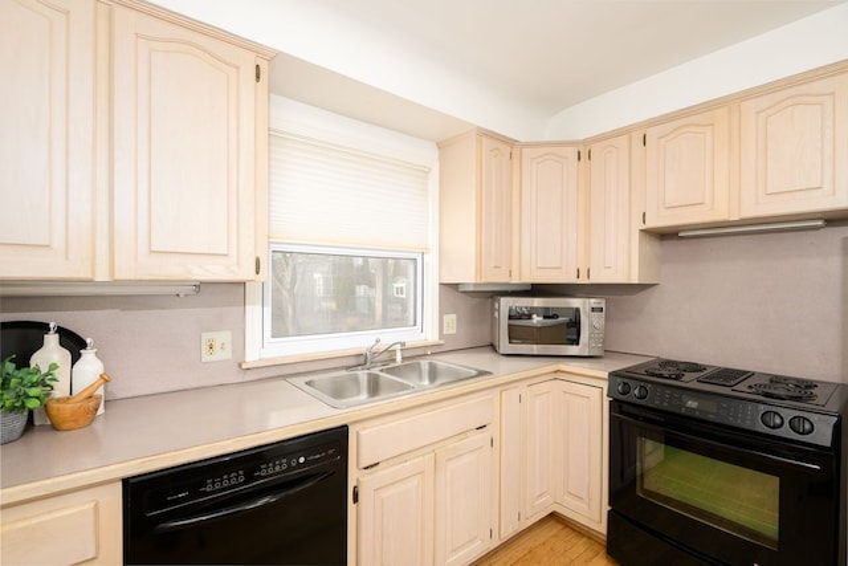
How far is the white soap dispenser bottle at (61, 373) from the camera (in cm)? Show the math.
Edge pixels: (49, 322), (49, 424)
Actual span: about 32.5 cm
Apparent span = 424 - 322 = 102 px
Focal length: about 390 px
Distance from the camera = focal length * actual span / apparent span = 390 * 32.5 / 102 = 124.3 cm
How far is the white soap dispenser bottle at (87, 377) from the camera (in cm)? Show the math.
Edge pixels: (87, 338), (98, 415)
Actual span: about 25.7 cm
Apparent span = sqrt((98 - 87)^2 + (415 - 338)^2) = 78 px
Distance from the camera = focal length * actual span / apparent span = 390 * 25.7 / 78 = 128.5 cm
